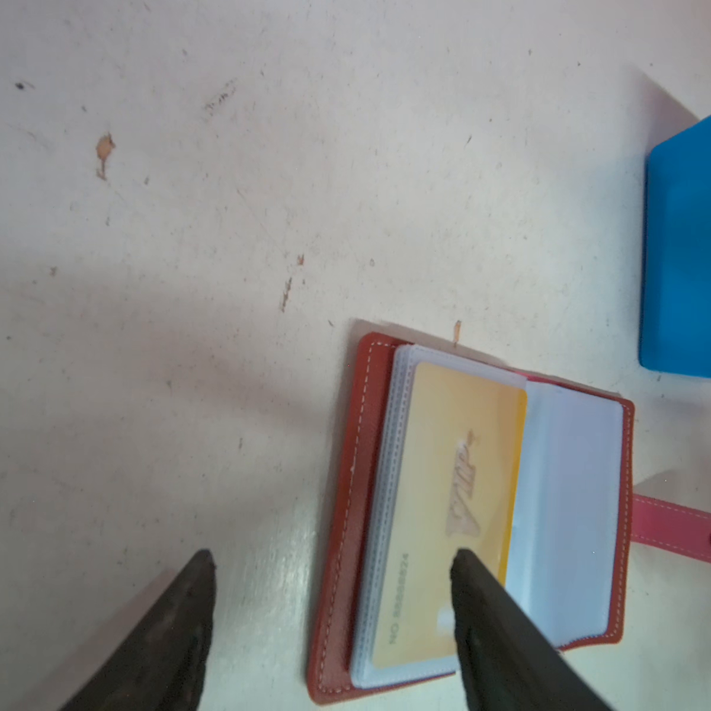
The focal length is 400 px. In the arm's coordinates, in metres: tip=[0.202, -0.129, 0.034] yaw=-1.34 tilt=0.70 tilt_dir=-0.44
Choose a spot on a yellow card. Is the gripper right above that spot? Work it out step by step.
Yellow card: pixel (450, 469)
Going straight down, the gripper lands at: (287, 538)
Error right in the image ≈ 0.052 m
Error up in the image ≈ 0.017 m
Image right, in the arm's axes = (cos(yaw), sin(yaw)) = (cos(-1.34), sin(-1.34)) = (0.229, -0.973)
Image up, in the arm's axes = (-sin(yaw), cos(yaw)) = (0.973, 0.229)
Move = error right × image right + error up × image up = 0.052 × (0.229, -0.973) + 0.017 × (0.973, 0.229) = (0.028, -0.047) m
New position = tip + move = (0.202, -0.129) + (0.028, -0.047) = (0.230, -0.176) m
Length of the move = √(0.028² + (-0.047)²) = 0.055 m
Lined up (within 0.02 m)? 0.055 ≥ 0.02, so no
